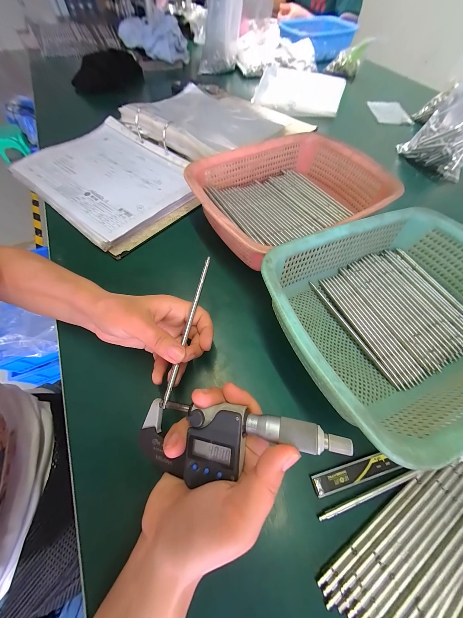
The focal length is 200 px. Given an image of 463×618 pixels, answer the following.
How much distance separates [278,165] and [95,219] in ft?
1.118

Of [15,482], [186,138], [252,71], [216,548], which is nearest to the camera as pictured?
[216,548]

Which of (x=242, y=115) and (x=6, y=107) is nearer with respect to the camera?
(x=242, y=115)

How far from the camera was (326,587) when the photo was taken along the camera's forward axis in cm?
16.1

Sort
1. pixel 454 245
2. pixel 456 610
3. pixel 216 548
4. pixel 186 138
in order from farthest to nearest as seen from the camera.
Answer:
1. pixel 186 138
2. pixel 454 245
3. pixel 456 610
4. pixel 216 548

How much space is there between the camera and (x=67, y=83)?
563 millimetres

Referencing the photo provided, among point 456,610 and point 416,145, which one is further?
point 416,145

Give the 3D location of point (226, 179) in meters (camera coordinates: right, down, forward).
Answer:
(-0.009, -0.230, 0.363)

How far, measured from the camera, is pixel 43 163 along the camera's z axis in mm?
370

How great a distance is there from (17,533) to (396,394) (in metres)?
0.426

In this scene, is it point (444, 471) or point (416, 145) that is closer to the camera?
point (444, 471)

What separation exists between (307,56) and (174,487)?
1091mm

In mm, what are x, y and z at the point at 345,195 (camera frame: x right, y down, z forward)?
(215, -213, 385)

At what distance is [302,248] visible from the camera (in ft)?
0.790

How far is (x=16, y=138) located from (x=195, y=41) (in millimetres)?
1264

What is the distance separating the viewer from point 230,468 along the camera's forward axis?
0.140 m

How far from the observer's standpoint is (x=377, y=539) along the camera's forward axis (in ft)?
0.564

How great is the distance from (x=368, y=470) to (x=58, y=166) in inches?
25.23

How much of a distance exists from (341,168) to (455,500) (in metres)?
0.465

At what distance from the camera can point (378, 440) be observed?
0.140 metres

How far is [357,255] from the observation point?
304mm

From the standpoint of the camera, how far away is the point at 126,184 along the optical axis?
1.216ft

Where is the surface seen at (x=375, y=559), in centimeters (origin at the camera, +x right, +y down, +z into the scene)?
(11.6, 20.3, 16.5)
